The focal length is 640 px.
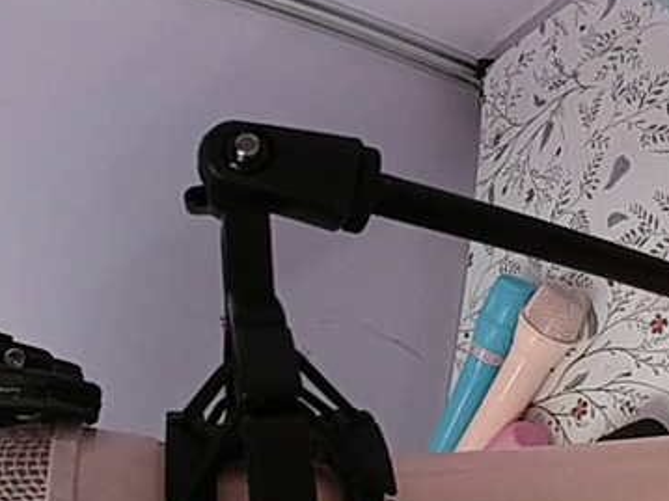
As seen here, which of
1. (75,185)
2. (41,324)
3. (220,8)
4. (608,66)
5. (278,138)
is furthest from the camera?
(220,8)

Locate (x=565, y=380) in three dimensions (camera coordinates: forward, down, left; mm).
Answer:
(461, 98, -179)

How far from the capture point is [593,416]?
1.380ft

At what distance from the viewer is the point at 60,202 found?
0.590 m

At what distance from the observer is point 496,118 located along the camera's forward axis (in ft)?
2.200

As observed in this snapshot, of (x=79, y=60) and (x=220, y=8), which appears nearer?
(x=79, y=60)

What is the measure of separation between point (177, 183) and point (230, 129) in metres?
0.518

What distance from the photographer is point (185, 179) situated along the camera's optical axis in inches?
25.20

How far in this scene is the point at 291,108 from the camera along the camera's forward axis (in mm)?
699

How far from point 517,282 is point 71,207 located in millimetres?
425

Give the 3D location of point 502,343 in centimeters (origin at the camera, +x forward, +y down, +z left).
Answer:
(50.1, 7.4, -13.7)

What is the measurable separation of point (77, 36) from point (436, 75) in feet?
1.430

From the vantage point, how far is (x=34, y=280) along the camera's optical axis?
56.6 centimetres

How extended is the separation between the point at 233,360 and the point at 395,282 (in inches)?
23.71

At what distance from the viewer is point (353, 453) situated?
110mm

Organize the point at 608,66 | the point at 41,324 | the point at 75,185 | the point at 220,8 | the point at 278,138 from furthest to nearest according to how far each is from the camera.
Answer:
the point at 220,8 → the point at 75,185 → the point at 41,324 → the point at 608,66 → the point at 278,138

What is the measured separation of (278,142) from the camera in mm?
139

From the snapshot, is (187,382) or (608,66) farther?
(187,382)

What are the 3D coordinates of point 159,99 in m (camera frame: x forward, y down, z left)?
(0.648, -0.163, 0.185)

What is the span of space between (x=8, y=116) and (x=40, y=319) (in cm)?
21.5

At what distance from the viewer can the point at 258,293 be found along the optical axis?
125 millimetres

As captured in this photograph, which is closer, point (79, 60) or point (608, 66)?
point (608, 66)

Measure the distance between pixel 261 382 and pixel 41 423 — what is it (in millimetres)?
49
